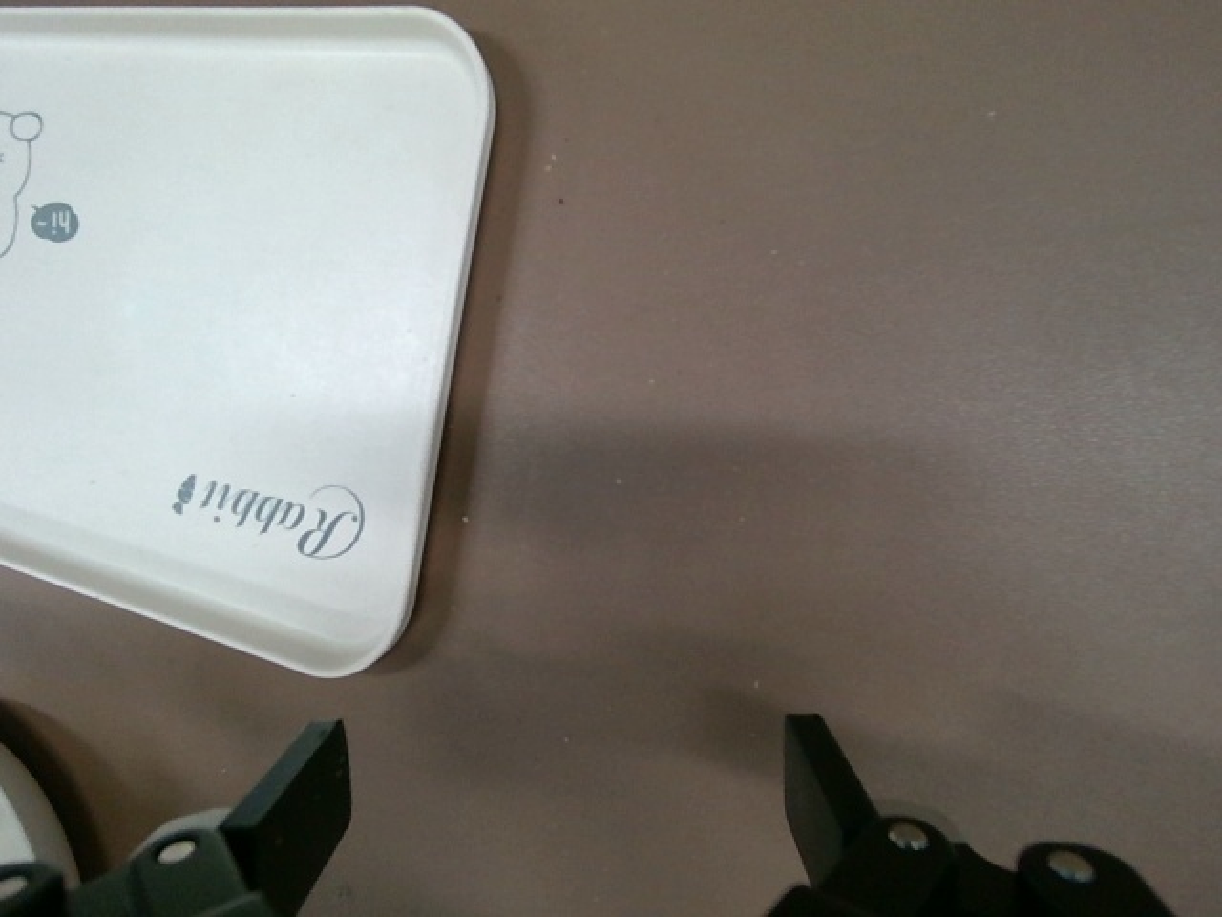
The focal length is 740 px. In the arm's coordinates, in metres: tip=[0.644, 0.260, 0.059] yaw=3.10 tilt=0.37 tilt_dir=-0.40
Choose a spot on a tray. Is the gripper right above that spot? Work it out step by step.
Tray: pixel (239, 287)
Going straight down, the gripper lands at: (649, 661)
Offset right in the picture ≈ -0.154 m
Offset up in the picture ≈ 0.128 m
Picture right, in the arm's axes = (cos(yaw), sin(yaw)) = (cos(3.10), sin(3.10)) = (-0.999, 0.042)
Picture up, in the arm's axes = (-sin(yaw), cos(yaw)) = (-0.042, -0.999)
Move = offset right × picture right + offset up × picture up = -0.154 × (-0.999, 0.042) + 0.128 × (-0.042, -0.999) = (0.148, -0.134) m
Target = tip + move = (0.644, 0.260) + (0.148, -0.134) = (0.792, 0.126) m
Length of the move = √(0.148² + (-0.134)²) = 0.200 m
Lined up (within 0.02 m)? 0.200 ≥ 0.02, so no
